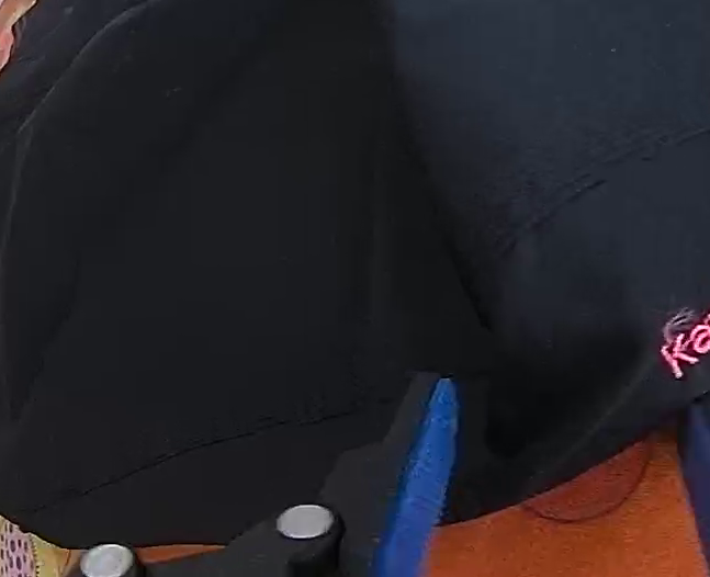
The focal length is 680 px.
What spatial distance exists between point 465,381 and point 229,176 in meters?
0.117

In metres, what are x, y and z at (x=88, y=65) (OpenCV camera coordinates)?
(-0.115, -0.086, 0.255)

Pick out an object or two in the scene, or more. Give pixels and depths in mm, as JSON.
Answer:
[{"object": "pants", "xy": [665, 14], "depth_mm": 123}]

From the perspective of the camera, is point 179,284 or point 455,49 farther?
point 179,284

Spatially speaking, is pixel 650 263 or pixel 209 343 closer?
pixel 650 263

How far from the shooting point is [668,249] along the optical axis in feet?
0.344

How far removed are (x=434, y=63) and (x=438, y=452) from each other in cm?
8.4

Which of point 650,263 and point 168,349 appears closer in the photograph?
point 650,263

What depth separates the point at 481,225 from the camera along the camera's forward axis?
124mm

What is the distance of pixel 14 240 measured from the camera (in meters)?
0.279

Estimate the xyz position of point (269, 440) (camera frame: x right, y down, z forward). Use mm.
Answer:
(-23, 39, 172)

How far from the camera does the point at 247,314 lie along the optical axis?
194 mm

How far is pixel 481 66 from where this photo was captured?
0.444 feet

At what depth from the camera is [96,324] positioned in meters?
0.251

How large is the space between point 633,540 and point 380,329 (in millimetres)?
74

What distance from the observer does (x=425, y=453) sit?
98mm

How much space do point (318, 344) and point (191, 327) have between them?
5.7 cm

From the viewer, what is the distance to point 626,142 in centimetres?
11.5
